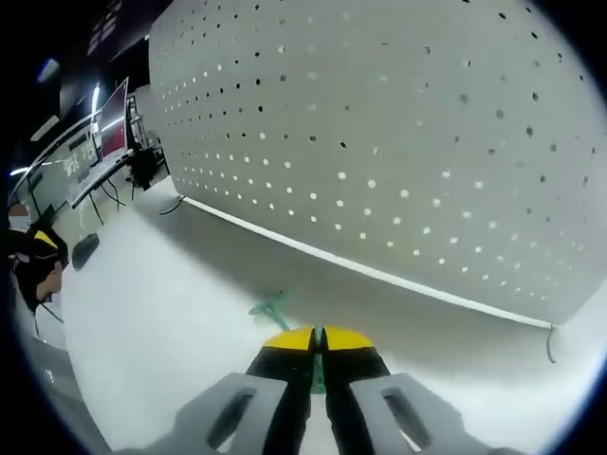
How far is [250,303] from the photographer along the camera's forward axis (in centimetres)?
18.0

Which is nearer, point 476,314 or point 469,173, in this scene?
point 469,173

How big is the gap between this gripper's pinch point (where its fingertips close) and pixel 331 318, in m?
0.048

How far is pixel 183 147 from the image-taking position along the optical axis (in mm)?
232

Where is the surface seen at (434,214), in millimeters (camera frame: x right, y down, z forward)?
(90, -14, 132)

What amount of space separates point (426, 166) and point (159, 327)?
28.1 centimetres

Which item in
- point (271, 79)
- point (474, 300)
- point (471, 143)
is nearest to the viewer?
point (471, 143)

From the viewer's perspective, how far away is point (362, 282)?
19.9cm

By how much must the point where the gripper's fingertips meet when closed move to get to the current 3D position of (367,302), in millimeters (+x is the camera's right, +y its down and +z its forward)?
(39, 12, 53)

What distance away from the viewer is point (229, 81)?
0.136 metres

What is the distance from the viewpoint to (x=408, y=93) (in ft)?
0.298

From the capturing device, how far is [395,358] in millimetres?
136

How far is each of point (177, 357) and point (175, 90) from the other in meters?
0.317

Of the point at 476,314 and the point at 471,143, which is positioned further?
the point at 476,314

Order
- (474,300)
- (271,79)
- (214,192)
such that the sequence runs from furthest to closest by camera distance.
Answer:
(214,192) > (474,300) > (271,79)

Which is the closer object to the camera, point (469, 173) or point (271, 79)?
point (469, 173)

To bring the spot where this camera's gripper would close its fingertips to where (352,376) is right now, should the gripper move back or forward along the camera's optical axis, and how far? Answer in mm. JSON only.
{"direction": "back", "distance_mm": 67}

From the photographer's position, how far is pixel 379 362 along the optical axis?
2.73 inches

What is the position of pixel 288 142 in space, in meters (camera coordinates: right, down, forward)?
(-0.022, -0.076, 0.155)

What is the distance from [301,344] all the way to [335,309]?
101mm

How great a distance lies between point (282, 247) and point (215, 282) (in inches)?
3.50

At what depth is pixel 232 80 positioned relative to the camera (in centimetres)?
13.4

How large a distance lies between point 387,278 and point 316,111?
0.171 metres

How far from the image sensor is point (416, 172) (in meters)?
0.121

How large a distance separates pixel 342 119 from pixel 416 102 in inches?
2.08

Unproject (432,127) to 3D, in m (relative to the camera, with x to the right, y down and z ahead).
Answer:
(0.073, -0.066, 0.097)

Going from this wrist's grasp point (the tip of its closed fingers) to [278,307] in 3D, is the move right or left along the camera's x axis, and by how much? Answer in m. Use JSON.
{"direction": "left", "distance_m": 0.046}
